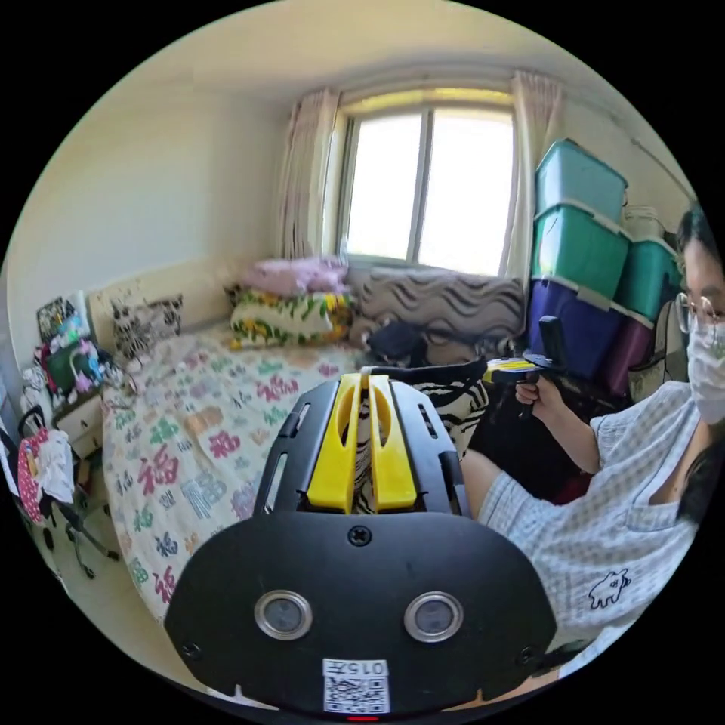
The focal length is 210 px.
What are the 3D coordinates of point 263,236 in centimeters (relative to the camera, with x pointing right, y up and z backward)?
(-106.9, 140.4, -179.6)

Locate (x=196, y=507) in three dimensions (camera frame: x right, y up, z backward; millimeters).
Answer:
(-504, -405, -429)

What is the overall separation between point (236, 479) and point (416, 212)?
1.910 m

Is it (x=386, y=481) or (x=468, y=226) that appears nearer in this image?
(x=386, y=481)

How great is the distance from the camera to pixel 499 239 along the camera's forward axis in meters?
1.148

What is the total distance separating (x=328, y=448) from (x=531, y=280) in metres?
1.221

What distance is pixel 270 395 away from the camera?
923 millimetres

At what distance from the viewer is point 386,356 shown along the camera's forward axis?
1.075 metres

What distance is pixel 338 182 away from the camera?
1.376 meters

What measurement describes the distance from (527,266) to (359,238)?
134.1 cm

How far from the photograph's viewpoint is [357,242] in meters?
1.649

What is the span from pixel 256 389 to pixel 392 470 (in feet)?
3.373

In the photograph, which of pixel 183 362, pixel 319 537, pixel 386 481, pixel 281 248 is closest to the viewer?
pixel 319 537

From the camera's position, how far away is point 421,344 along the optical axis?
120.2cm

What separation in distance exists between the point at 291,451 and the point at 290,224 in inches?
84.43

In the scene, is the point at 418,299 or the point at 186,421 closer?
the point at 186,421

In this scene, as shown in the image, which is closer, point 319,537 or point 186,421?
point 319,537

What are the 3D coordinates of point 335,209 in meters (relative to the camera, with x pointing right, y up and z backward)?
(-0.262, 1.403, -1.524)

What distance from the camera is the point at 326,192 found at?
135.5 cm

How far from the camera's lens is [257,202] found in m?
1.552

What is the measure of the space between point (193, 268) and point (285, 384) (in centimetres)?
151.0

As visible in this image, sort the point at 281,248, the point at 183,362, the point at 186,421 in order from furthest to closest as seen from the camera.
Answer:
the point at 281,248 > the point at 183,362 > the point at 186,421

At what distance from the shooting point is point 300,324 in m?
1.302
